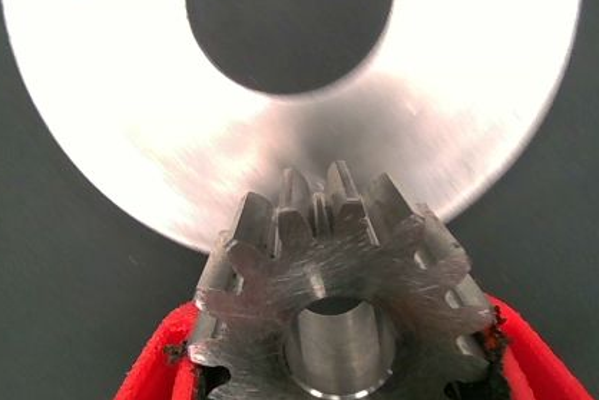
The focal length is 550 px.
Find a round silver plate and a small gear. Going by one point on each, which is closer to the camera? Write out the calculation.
Round silver plate: pixel (452, 92), depth ≈ 13.7 cm
Small gear: pixel (346, 263), depth ≈ 7.1 cm
Comparison: 7.1 < 13.7
Closer: small gear
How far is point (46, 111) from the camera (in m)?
0.138
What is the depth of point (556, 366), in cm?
7.1
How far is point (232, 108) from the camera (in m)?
0.138
